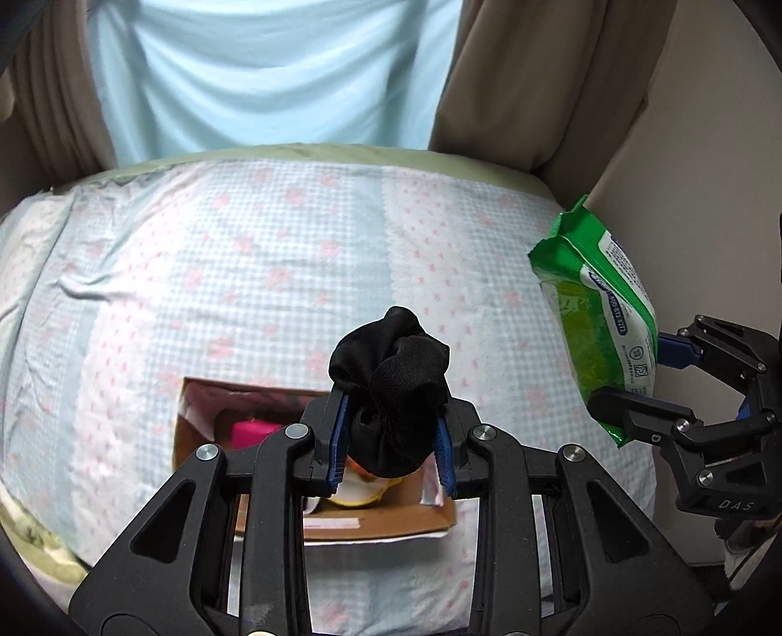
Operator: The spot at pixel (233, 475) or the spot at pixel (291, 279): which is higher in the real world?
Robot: The spot at pixel (233, 475)
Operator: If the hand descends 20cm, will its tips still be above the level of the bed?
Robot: Yes
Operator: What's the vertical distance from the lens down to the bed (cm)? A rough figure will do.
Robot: Approximately 44cm
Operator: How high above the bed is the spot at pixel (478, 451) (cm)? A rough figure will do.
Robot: Approximately 36cm
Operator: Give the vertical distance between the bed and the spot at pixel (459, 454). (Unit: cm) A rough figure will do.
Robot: Approximately 36cm
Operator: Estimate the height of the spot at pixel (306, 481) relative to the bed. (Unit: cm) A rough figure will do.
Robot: Approximately 36cm
